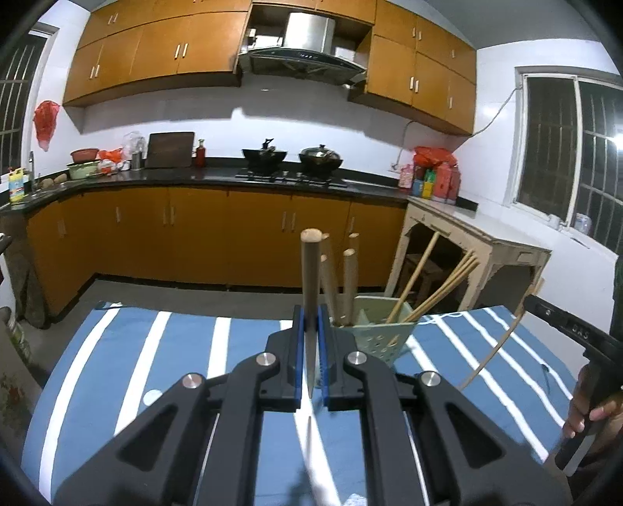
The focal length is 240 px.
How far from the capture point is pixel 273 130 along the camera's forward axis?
1733 mm

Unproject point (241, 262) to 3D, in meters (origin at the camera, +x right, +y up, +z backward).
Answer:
(-0.462, -0.058, -1.541)

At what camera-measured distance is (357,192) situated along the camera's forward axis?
1.477 m

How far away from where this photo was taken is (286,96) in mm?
1631

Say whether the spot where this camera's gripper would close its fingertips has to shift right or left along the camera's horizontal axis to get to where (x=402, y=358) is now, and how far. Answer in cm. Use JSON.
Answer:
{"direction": "right", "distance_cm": 18.5}

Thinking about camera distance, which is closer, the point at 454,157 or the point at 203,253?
the point at 203,253

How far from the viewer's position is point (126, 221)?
1239mm

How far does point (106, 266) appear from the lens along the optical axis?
133.3cm

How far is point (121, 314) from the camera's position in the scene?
0.386 m

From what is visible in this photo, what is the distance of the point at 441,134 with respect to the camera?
1.975 metres

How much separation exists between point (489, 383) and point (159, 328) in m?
0.701

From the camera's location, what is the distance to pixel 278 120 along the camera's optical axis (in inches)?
67.23

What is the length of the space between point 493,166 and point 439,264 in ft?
3.487

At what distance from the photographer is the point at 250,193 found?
4.450 ft

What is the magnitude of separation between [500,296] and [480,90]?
1875 mm

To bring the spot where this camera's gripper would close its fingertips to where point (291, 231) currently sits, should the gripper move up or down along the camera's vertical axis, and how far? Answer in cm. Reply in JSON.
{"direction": "up", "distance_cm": 17.9}

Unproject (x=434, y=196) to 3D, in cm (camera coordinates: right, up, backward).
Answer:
(109.9, 50.6, -187.7)

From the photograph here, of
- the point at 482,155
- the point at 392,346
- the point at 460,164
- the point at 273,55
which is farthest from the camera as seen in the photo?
the point at 460,164

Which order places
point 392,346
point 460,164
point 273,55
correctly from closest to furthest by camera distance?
point 392,346 < point 273,55 < point 460,164

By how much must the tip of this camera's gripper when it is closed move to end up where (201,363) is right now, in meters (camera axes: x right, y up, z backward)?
(-0.186, -0.153, -0.216)

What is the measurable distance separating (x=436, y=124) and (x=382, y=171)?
2.391ft

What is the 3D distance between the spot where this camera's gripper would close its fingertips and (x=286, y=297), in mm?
1573

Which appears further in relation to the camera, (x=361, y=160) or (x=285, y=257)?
(x=361, y=160)

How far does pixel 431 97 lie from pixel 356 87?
62.8 cm

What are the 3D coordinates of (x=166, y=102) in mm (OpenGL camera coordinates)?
(-1210, 1265, -1432)

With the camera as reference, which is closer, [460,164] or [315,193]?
[315,193]

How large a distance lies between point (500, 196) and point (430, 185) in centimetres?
66.9
